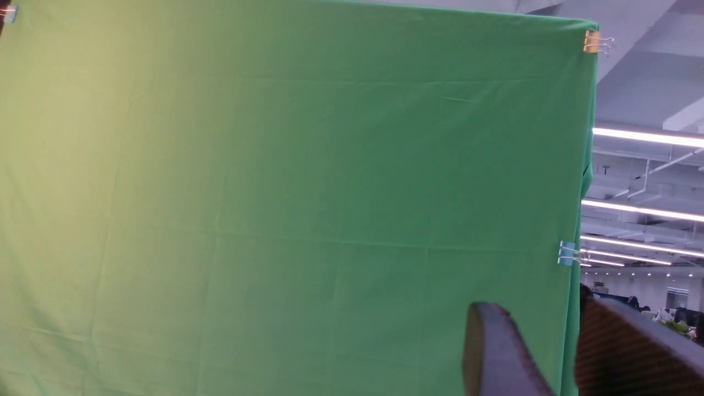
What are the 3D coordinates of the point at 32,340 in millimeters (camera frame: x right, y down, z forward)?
(-478, 193, 725)

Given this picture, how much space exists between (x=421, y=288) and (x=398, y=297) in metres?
0.033

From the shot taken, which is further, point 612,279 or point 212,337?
point 612,279

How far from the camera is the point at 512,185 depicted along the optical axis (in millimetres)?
655

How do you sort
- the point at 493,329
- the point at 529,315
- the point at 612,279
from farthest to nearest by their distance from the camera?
the point at 612,279 → the point at 529,315 → the point at 493,329

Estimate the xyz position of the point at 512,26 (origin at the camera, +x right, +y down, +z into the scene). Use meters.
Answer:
(0.200, -0.241, 0.667)

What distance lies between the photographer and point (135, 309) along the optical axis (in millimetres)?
709

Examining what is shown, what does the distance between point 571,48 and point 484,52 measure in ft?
0.361

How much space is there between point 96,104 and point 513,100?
1.932 feet

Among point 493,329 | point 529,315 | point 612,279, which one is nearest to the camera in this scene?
point 493,329

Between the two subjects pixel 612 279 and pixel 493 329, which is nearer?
pixel 493 329

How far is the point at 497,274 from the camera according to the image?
651mm

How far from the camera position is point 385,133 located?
67.7cm

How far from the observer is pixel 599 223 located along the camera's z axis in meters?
5.066

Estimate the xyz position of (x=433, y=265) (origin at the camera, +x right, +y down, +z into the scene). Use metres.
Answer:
(0.094, 0.078, 0.662)

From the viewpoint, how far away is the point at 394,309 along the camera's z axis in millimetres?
665

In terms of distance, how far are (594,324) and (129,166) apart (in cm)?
72.7

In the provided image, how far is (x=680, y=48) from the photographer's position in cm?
306.8

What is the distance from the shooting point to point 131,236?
0.713m

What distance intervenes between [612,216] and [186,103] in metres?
5.169

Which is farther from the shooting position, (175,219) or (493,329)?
(175,219)

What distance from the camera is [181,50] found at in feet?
2.353

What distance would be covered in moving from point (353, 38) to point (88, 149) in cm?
41.4
